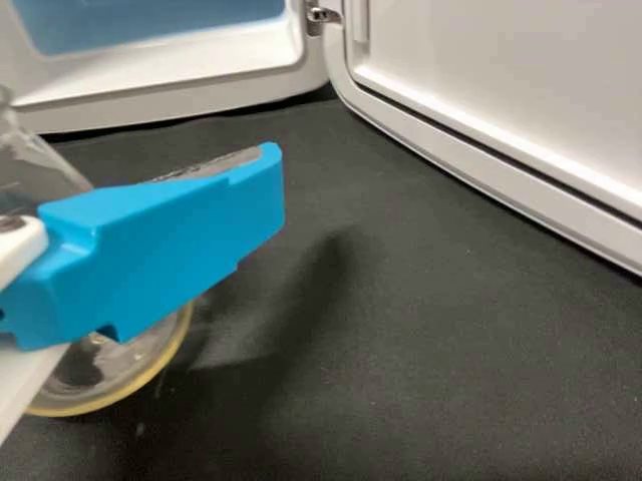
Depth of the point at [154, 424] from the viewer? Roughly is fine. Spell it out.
Sixteen centimetres.
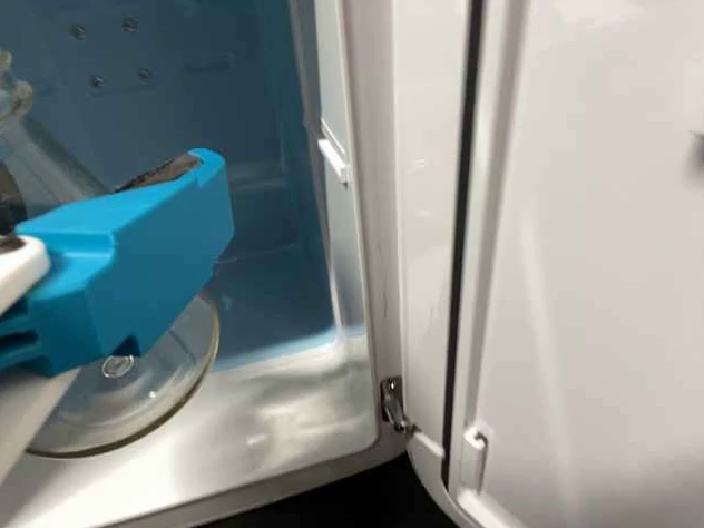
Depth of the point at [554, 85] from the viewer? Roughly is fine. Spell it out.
Twelve centimetres.
